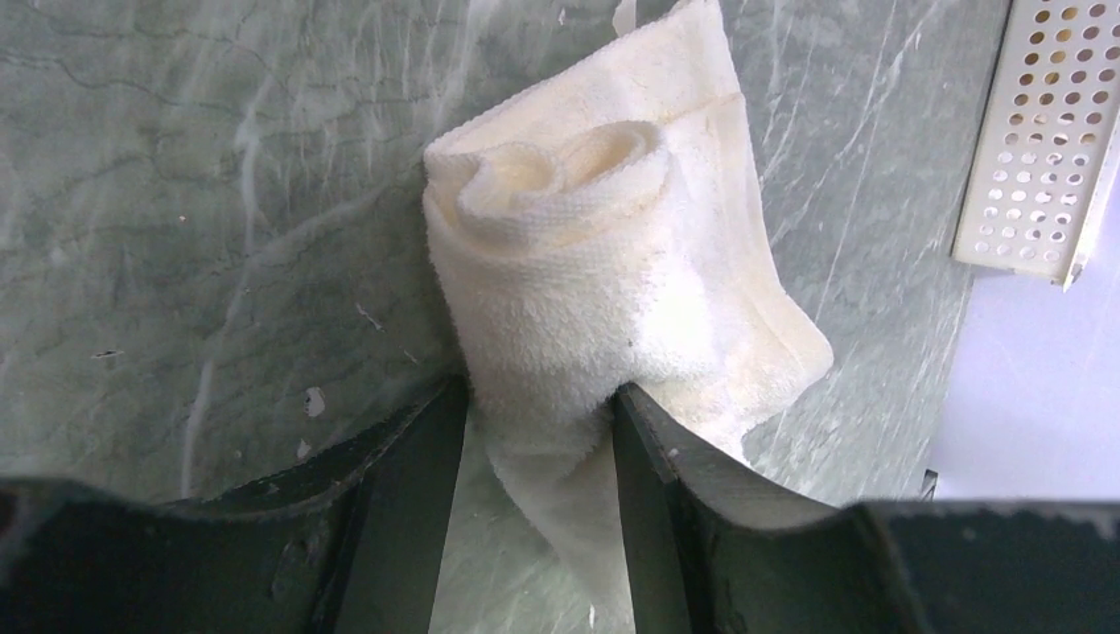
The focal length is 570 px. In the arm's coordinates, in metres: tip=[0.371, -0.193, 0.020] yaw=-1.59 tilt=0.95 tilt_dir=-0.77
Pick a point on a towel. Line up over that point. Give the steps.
Towel: pixel (600, 250)
Spot straight below the gripper: (535, 387)
Gap right in the image ~ -0.005 m, after correcting for the viewing angle (in raw pixels, the point is right of the landing spot)
Gap up in the image ~ 0.039 m
Image right, in the arm's axes = (cos(yaw), sin(yaw)) = (cos(-1.59), sin(-1.59)) = (-0.019, -1.000)
Image up, in the arm's axes = (-sin(yaw), cos(yaw)) = (1.000, -0.019)
Move = gap right * image right + gap up * image up = -0.005 * (-0.019, -1.000) + 0.039 * (1.000, -0.019) = (0.039, 0.004) m
New position = tip + move = (0.371, -0.193) + (0.039, 0.004) = (0.410, -0.189) m
Length of the move = sqrt(0.039**2 + 0.004**2) = 0.039 m
Already lined up (within 0.02 m)? 0.039 >= 0.02, so no
